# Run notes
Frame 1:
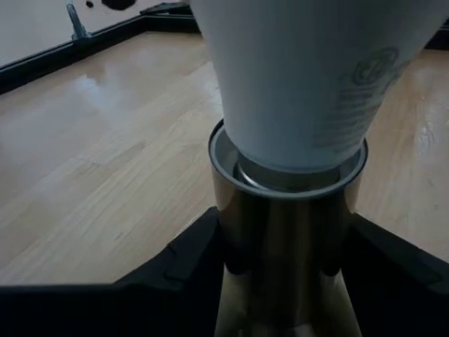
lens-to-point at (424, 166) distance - 16.8 centimetres
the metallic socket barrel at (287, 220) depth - 7.0 centimetres
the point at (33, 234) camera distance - 16.7 centimetres
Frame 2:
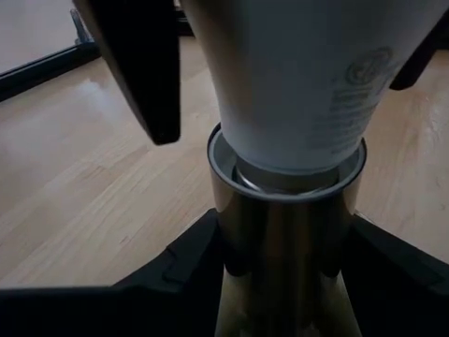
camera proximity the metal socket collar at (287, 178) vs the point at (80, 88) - the metal socket collar at (287, 178)
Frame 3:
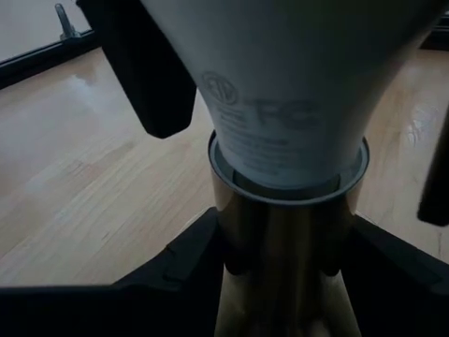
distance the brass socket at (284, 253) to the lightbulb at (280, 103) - 4.1 centimetres
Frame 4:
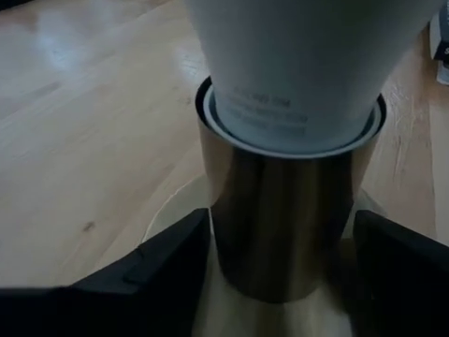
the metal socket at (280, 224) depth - 8.2 centimetres
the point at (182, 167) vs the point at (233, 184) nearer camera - the point at (233, 184)
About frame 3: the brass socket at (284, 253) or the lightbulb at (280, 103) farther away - the brass socket
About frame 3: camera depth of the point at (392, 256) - 6.7 centimetres
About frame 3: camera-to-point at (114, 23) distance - 6.3 centimetres
